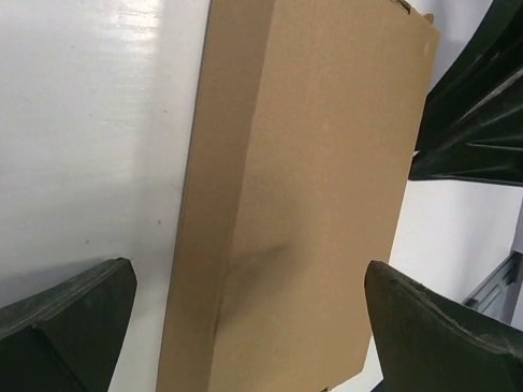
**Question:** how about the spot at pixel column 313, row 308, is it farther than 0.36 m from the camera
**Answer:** no

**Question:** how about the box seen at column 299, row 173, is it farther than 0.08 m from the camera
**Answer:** yes

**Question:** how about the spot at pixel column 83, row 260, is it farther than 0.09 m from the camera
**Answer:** yes

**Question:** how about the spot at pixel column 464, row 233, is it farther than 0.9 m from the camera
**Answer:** no

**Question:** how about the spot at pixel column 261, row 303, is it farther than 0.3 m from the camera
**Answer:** no

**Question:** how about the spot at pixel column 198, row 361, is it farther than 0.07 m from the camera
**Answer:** yes

